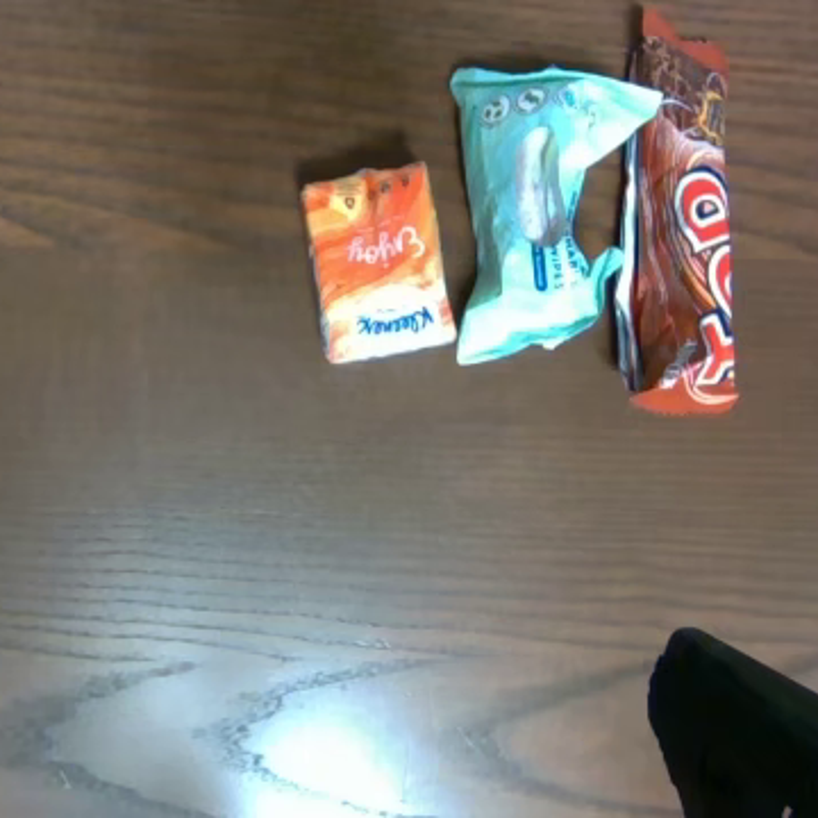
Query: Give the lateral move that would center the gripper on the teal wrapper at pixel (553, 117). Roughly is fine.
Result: right 98 millimeters
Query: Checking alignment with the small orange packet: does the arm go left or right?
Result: right
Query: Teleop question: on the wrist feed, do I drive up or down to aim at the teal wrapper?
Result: up
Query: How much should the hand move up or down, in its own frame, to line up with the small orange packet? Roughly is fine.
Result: up 15 millimeters
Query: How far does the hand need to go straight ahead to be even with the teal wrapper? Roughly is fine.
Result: 235 millimeters
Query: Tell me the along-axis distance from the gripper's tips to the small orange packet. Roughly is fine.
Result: 230 millimeters
